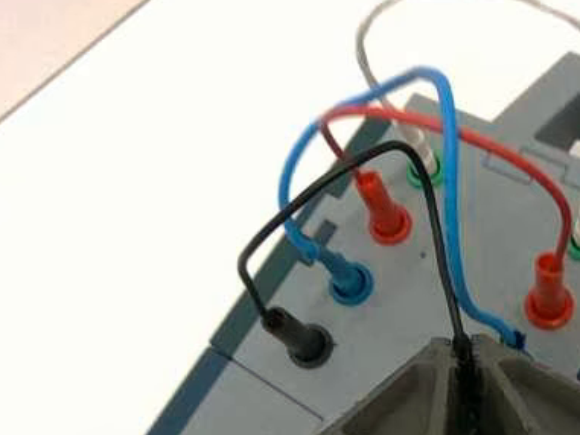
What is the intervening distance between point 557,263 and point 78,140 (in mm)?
312

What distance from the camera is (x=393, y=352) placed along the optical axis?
19.1cm

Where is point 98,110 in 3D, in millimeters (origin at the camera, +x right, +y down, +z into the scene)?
(-106, -61, 409)

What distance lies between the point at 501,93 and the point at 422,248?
0.497 ft

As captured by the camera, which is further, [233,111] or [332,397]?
[233,111]

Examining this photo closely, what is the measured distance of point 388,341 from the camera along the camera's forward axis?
193mm

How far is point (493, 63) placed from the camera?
32.9 cm

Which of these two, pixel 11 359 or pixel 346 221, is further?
pixel 11 359

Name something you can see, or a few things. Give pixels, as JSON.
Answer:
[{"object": "black wire", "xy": [265, 231]}]

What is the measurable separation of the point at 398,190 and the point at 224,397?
0.277 ft

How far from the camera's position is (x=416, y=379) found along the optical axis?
109 mm

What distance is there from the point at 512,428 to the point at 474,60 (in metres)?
0.276

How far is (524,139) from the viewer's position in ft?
0.674

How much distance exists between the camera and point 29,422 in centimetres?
32.8

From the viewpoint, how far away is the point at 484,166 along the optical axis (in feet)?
0.679

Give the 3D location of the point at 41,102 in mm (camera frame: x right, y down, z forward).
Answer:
(-143, -67, 428)

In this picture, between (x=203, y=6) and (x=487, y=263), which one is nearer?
(x=487, y=263)

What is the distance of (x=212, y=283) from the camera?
327 mm
